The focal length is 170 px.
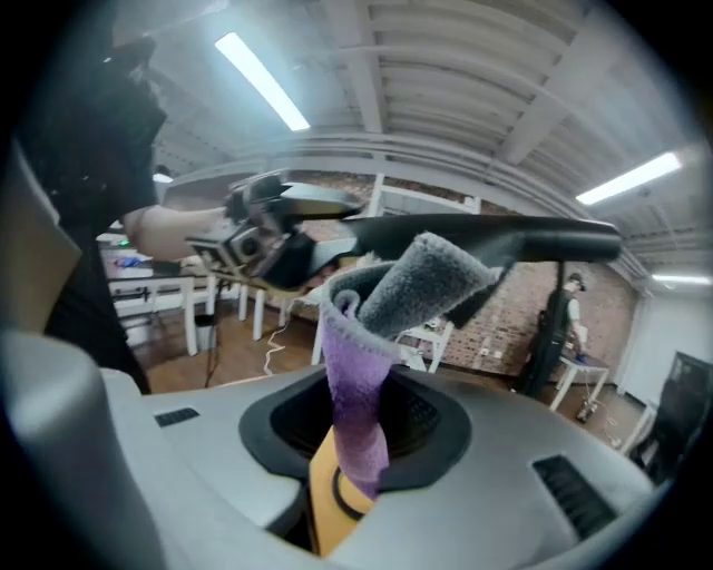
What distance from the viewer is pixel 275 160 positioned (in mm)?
2453

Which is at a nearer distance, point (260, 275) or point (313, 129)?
point (260, 275)

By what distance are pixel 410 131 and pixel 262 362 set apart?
316.3cm

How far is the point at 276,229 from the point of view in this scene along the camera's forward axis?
176 millimetres

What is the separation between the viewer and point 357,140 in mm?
1756

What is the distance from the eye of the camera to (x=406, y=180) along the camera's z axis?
2.064 m

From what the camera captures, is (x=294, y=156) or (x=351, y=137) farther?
(x=294, y=156)

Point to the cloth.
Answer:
(362, 379)

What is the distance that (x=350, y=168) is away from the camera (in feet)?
7.243

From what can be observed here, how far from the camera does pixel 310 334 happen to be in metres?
2.119

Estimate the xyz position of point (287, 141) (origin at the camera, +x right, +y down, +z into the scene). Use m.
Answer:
(-1.004, -2.001, 1.930)

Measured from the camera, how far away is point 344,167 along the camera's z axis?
222.4cm

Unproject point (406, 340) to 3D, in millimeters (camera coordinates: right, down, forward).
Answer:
(637, 792, 2066)

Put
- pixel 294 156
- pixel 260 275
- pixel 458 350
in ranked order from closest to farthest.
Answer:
pixel 260 275 → pixel 458 350 → pixel 294 156

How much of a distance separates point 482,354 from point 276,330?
9.097 ft

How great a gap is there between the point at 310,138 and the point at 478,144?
2.190m

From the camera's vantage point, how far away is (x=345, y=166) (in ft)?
7.279

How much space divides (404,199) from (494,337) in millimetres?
2109
